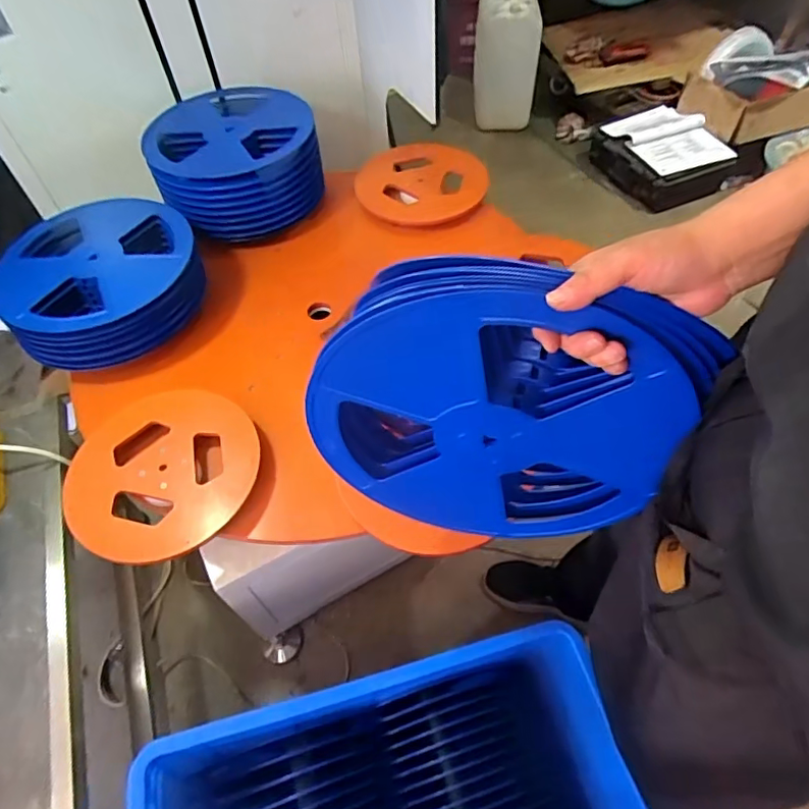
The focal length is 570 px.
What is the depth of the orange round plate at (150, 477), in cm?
82.0
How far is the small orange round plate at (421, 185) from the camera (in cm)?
118.4
